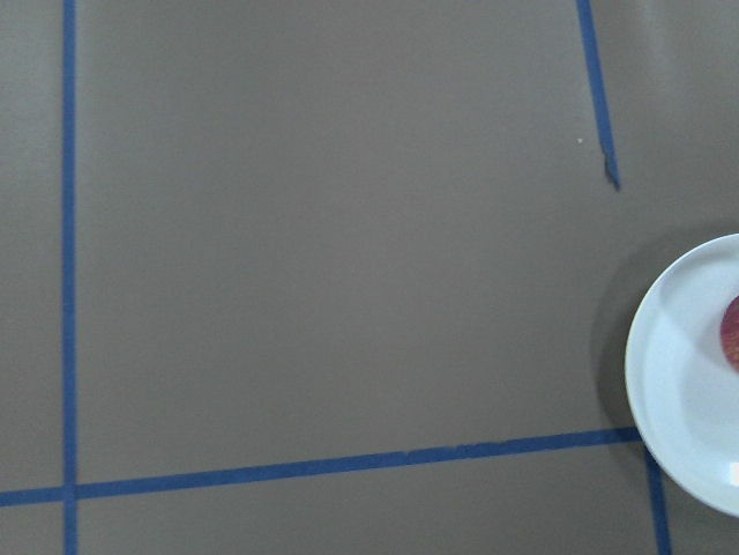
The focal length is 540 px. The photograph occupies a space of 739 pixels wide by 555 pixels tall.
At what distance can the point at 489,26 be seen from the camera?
414 mm

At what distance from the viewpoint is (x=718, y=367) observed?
14.61 inches

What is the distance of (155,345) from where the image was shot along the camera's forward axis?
38.7 centimetres

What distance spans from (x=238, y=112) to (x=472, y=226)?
0.197 metres

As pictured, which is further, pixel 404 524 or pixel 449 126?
pixel 449 126

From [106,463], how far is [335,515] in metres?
0.165

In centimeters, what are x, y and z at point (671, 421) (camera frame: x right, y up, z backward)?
(20.6, -9.6, -36.6)

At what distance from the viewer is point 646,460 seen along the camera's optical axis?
1.218 feet

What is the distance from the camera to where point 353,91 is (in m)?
0.409

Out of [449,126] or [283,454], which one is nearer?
[283,454]

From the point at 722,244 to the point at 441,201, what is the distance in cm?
19.5

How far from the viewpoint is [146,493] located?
374 millimetres

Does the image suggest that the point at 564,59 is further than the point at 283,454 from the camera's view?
Yes

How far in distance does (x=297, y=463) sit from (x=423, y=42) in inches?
12.83

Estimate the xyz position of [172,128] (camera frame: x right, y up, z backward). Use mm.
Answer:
(-150, 115, -408)

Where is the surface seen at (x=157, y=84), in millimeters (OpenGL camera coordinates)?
(-163, 150, -413)

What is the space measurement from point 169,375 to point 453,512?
221 millimetres

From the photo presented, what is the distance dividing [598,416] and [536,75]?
255 millimetres

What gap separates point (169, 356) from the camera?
1.267ft

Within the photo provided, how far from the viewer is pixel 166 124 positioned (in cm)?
40.9

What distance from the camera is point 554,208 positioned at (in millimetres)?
394
